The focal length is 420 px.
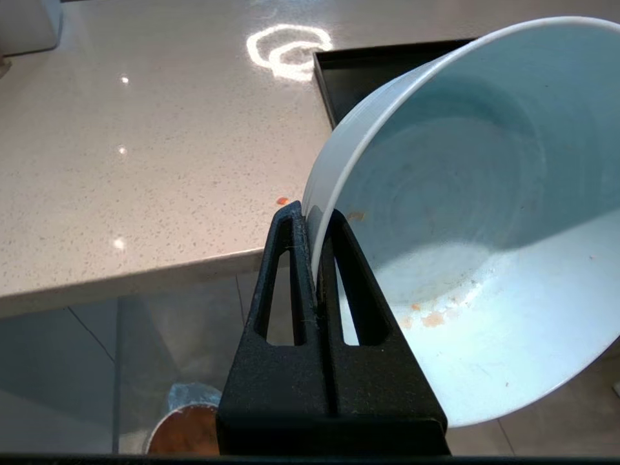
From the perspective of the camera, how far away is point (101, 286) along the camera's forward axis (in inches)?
15.39

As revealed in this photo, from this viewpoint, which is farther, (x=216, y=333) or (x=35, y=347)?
(x=216, y=333)

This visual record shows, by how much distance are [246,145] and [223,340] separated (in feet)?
2.786

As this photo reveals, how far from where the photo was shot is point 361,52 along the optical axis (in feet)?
2.013

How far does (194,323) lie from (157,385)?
202mm

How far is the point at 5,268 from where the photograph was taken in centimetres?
38.2

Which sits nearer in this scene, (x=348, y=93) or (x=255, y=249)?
(x=255, y=249)

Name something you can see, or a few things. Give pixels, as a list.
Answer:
- pale-blue dish (503, 214)

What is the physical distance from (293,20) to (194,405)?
75.4 cm

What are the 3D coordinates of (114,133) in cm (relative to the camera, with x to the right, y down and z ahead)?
(-24.5, -12.4, 50.9)

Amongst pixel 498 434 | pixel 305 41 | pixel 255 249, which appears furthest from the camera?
pixel 498 434

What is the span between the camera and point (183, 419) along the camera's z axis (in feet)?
2.802

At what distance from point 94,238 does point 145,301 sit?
927 millimetres

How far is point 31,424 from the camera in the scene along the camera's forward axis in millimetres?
615

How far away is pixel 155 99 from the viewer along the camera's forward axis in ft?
1.815

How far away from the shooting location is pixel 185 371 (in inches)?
45.53

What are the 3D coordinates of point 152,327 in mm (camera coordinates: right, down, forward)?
(-475, 286, 1227)

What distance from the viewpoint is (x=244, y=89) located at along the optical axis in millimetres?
576
